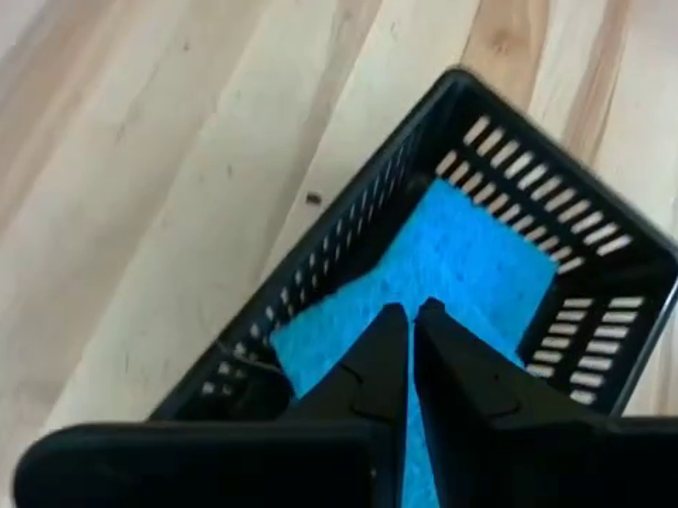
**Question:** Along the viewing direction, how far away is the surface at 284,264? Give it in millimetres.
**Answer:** about 138 millimetres

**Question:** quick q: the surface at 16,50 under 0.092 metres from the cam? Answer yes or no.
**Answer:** no

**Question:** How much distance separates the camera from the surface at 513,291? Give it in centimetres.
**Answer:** about 17.5 centimetres

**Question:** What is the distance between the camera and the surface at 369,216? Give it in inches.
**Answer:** about 7.0 inches

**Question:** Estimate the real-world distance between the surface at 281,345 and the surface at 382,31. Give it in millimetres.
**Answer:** about 158 millimetres

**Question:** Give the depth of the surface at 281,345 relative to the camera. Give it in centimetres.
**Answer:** about 14.7 centimetres

